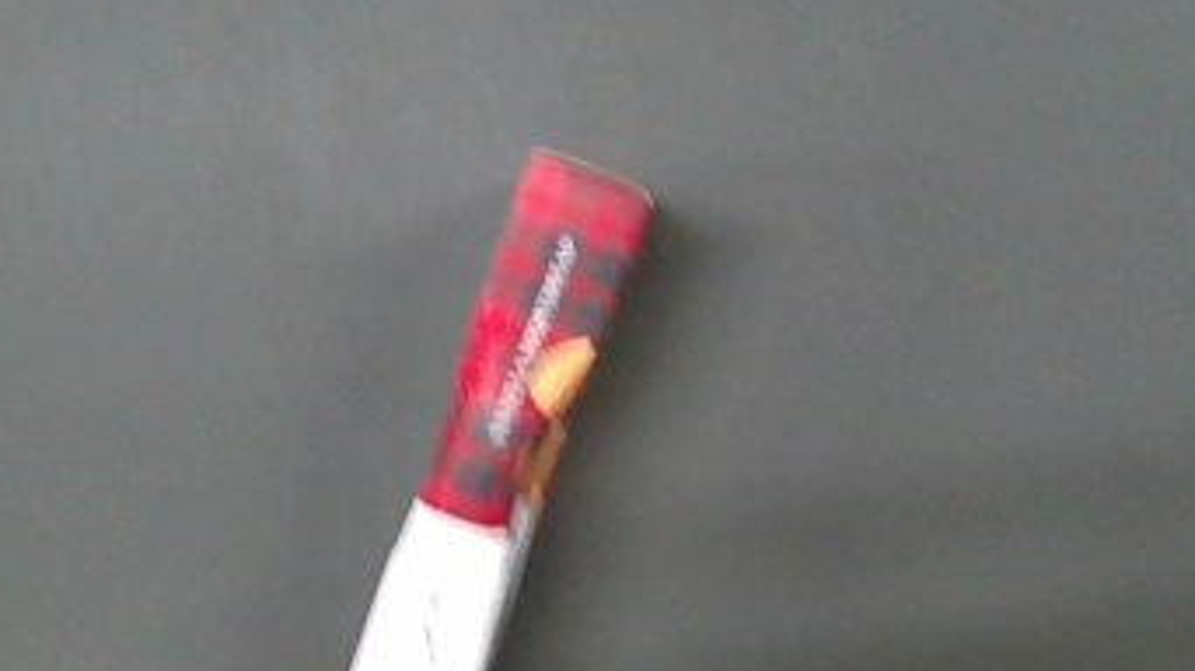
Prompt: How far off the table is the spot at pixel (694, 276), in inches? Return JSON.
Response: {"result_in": 0.0}

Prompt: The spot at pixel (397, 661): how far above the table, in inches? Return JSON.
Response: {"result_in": 3.2}

